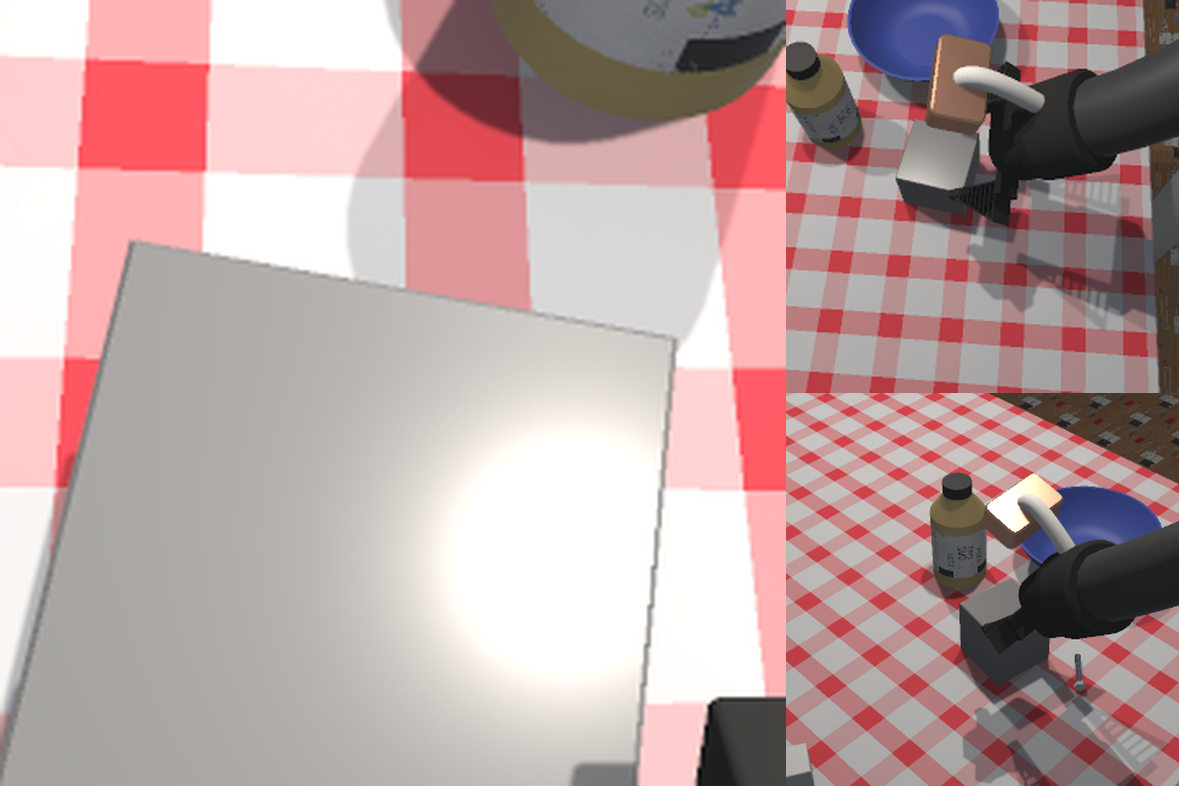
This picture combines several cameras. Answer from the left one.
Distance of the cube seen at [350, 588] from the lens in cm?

~11.4cm.

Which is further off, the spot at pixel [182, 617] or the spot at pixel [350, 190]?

The spot at pixel [350, 190].

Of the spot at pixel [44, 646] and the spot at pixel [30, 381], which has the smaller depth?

The spot at pixel [44, 646].

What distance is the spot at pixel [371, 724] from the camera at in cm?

~11.0cm.

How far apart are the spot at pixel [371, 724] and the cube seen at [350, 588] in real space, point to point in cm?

~1.3cm.

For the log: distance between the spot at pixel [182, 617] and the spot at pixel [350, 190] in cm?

~10.4cm.

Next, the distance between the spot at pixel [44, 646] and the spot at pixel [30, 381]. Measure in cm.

~8.0cm.

